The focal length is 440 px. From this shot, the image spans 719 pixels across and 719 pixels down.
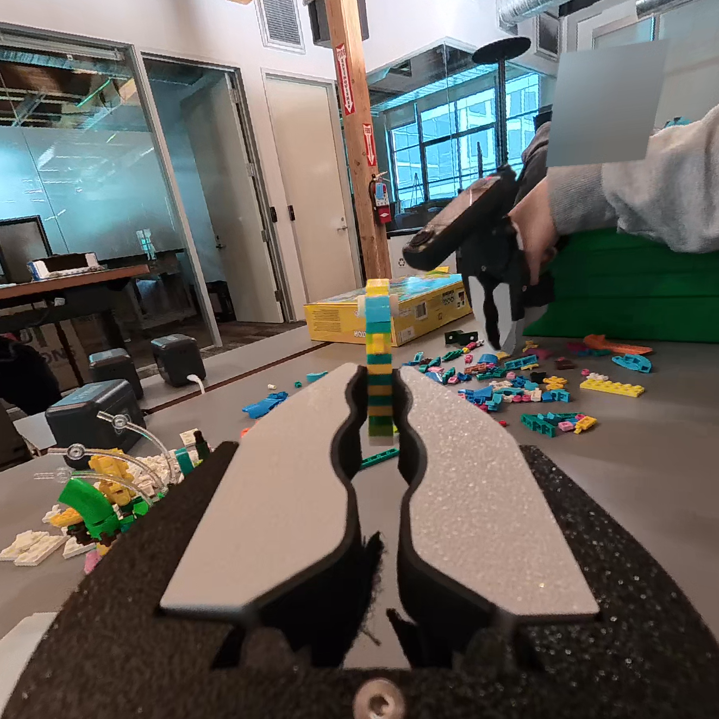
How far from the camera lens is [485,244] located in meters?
0.451

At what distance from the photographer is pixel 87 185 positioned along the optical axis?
3.602m

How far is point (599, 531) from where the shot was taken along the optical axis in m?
0.071

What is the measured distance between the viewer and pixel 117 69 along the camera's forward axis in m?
3.732

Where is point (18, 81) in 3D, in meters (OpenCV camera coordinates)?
(-2.313, -1.869, 3.300)

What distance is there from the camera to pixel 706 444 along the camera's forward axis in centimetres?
27.5

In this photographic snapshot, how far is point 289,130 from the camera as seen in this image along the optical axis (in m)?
4.891

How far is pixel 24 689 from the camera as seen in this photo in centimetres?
5.2

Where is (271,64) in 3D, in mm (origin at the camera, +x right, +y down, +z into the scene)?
(-837, -2827, 4626)

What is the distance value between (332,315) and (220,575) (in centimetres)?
64.1

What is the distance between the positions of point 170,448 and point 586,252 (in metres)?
0.475

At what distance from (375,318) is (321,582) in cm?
8.8

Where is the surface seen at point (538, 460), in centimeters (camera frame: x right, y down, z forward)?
(3.8, 2.1, 8.8)

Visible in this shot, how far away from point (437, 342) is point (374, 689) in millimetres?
586

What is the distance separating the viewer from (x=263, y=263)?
4.960m

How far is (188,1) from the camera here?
13.171 ft

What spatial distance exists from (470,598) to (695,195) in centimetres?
42.9
